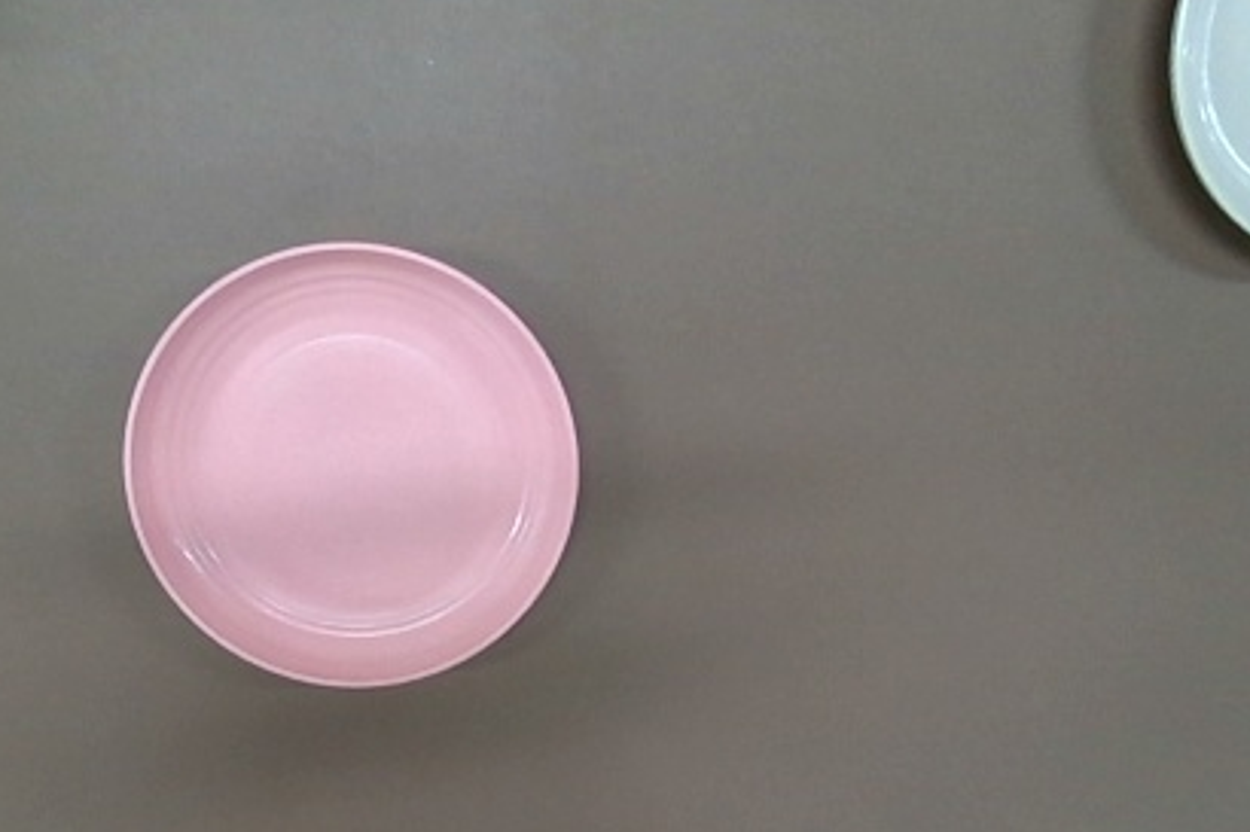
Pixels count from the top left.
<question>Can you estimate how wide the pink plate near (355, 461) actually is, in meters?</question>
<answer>0.20m</answer>
